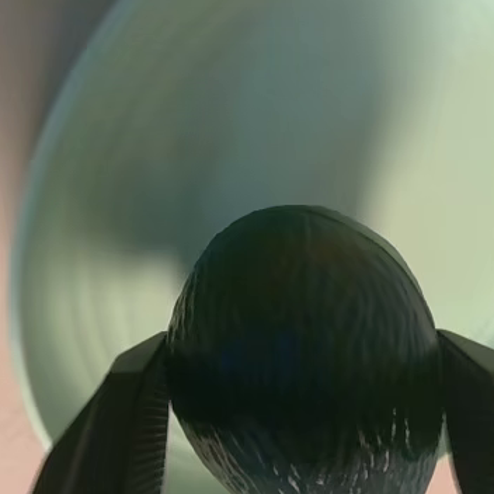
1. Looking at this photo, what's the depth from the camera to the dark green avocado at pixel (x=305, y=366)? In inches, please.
It's roughly 3.8in from the lens.
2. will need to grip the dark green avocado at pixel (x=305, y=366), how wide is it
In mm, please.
Probably around 63mm.
